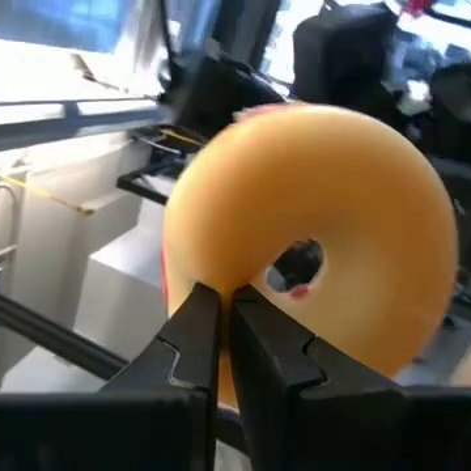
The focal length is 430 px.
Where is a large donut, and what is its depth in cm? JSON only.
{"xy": [306, 174], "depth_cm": 9.5}
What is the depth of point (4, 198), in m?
3.249
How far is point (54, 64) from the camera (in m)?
3.197
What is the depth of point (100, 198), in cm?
459.5
